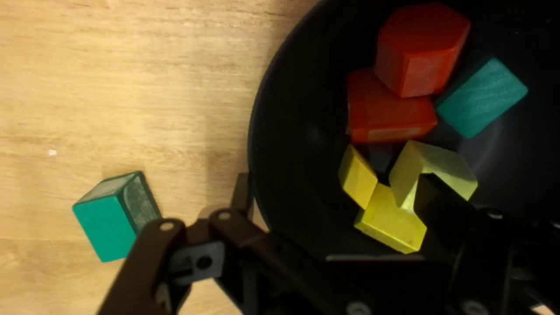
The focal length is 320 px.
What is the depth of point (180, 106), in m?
0.196
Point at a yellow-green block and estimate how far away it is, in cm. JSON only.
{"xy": [422, 159], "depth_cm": 16.8}
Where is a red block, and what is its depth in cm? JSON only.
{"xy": [425, 31], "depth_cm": 14.9}
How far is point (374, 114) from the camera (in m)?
0.170
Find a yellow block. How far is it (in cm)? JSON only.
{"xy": [386, 222], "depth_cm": 18.6}
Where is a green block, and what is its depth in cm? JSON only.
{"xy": [115, 209], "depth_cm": 17.7}
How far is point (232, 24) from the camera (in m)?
0.180
